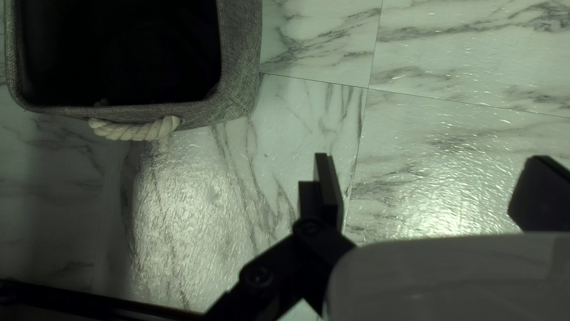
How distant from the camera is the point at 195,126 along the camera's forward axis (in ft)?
1.22

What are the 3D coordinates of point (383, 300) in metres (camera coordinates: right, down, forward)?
(0.020, 0.028, 0.064)

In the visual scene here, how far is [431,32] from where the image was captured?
0.39 m

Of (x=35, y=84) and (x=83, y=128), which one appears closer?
(x=35, y=84)

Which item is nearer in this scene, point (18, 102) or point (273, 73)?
point (18, 102)

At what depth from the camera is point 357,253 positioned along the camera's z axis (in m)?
0.07

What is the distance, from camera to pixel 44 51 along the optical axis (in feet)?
1.08

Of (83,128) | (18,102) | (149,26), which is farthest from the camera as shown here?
(83,128)

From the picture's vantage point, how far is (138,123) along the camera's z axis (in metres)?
0.30

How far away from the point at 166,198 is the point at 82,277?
152mm

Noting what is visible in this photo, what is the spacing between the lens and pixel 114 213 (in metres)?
0.41

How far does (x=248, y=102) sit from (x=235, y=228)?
159 mm

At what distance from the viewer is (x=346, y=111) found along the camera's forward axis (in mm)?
395

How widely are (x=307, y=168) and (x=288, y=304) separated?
0.30m

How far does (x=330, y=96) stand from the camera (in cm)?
39.5

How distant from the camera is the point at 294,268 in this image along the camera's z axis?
9.4cm

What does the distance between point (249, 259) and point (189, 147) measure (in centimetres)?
16.0

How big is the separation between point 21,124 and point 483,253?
51.3cm

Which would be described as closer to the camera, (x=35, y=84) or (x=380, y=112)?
(x=35, y=84)

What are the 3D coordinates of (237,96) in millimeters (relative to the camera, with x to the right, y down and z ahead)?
(-45, -60, 306)

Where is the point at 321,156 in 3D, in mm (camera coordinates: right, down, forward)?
(15, -1, 133)

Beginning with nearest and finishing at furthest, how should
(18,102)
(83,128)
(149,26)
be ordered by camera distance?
(18,102), (149,26), (83,128)

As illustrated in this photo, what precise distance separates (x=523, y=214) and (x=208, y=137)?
0.34m
